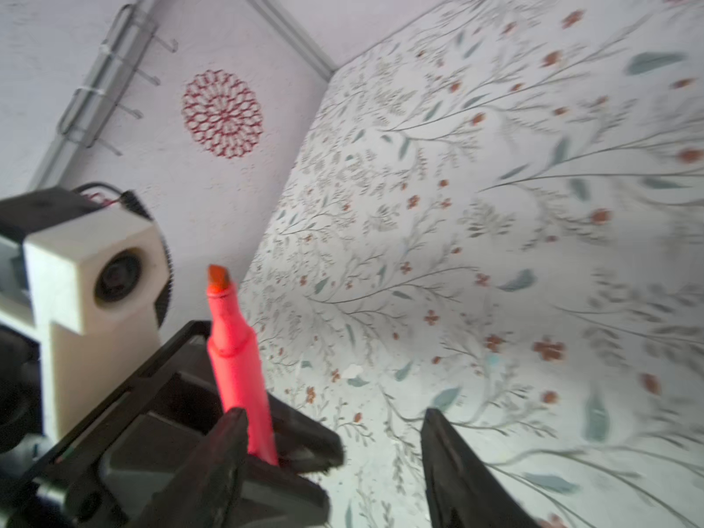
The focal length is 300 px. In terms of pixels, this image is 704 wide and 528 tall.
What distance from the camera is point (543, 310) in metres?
0.22

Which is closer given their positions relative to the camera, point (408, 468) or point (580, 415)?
point (580, 415)

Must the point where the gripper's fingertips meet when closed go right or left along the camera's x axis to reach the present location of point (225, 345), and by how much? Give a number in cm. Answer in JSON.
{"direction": "left", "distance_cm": 3.2}

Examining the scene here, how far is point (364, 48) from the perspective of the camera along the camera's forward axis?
65.2 cm

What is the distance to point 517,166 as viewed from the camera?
0.27 m

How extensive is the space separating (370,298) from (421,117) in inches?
9.39

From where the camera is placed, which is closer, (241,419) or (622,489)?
(241,419)

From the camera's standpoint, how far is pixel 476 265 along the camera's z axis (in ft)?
0.88

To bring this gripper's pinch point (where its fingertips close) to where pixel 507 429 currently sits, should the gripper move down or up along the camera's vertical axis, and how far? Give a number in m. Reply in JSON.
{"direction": "down", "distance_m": 0.058}

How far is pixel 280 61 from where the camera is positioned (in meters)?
0.69

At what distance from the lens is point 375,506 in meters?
0.26

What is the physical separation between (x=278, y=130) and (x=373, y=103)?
1.008 ft

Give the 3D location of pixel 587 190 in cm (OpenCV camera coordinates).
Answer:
(17.3, -5.1, 22.9)

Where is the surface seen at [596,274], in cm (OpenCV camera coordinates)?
(16.2, 0.7, 20.7)

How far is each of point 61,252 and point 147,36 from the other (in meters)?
0.65

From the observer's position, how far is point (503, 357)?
0.23 meters

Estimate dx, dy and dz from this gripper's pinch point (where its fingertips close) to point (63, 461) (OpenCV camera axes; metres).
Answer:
(-0.094, 0.017, 0.003)

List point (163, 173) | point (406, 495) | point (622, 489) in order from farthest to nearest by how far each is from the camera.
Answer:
point (163, 173) → point (406, 495) → point (622, 489)

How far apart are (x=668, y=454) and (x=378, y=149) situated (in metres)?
0.40

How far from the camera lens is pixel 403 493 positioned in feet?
0.80

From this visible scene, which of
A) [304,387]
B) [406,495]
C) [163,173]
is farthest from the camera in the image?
[163,173]

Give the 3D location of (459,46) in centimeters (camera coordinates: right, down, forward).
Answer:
(14.1, -26.9, 39.2)

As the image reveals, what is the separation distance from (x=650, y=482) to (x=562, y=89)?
27.3 cm

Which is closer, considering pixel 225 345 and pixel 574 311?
pixel 225 345

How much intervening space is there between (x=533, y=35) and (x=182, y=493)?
0.43 meters

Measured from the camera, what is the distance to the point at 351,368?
12.92 inches

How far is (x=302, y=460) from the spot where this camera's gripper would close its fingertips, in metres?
0.04
